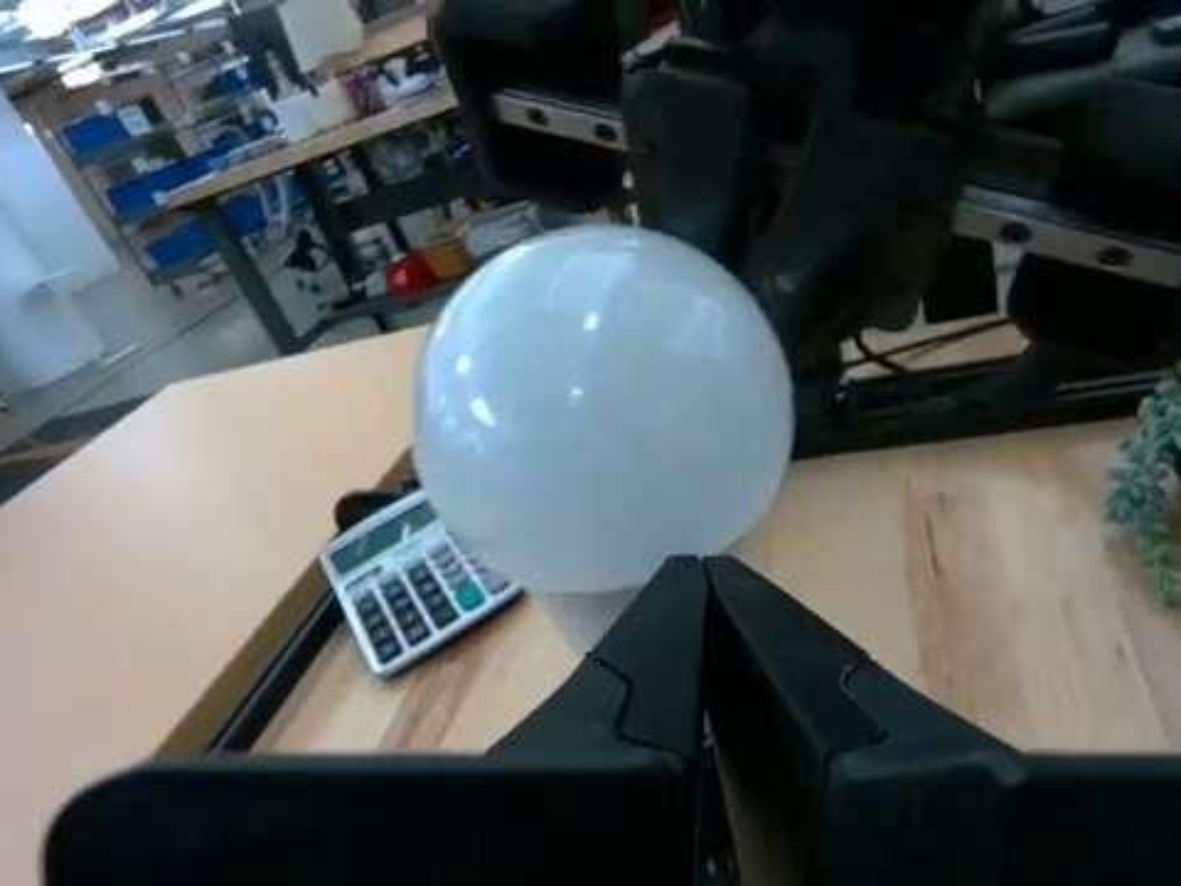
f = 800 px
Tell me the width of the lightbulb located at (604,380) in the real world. 0.060m.
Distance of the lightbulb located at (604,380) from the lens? 0.117m.
